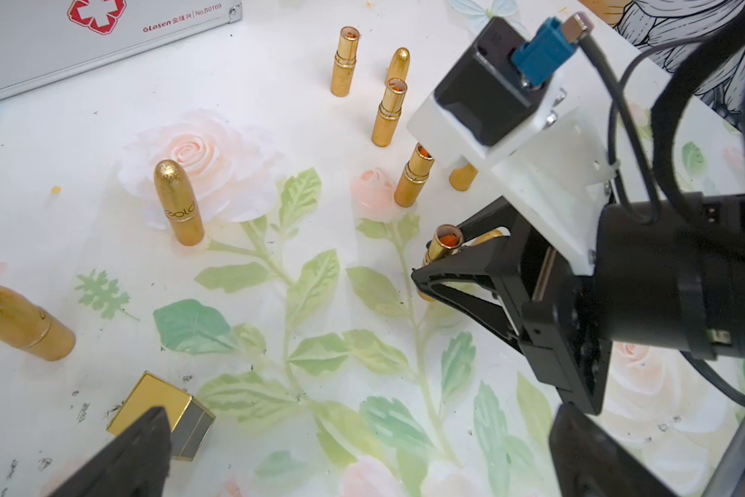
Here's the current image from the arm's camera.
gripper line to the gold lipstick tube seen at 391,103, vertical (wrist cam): Up: 0.02 m
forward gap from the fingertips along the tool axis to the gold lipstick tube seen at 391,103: 0.25 m
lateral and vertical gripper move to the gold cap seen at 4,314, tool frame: Left: 0.16 m / down: 0.03 m
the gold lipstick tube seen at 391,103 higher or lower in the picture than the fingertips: Higher
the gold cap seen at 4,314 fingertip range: 0.18 m
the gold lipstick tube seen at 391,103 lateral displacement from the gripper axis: Right: 0.02 m
